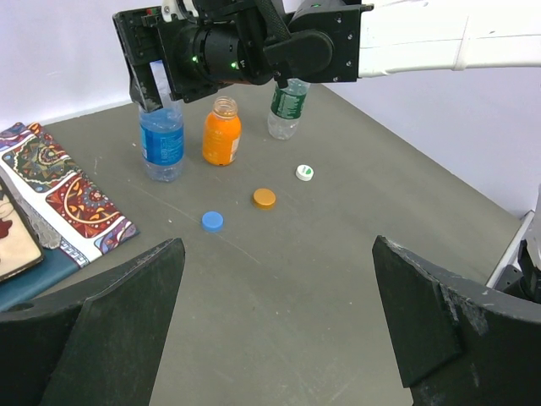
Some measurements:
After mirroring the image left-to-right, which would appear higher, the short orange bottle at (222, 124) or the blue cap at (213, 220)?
The short orange bottle

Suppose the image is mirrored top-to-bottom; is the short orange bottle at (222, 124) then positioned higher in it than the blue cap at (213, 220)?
No

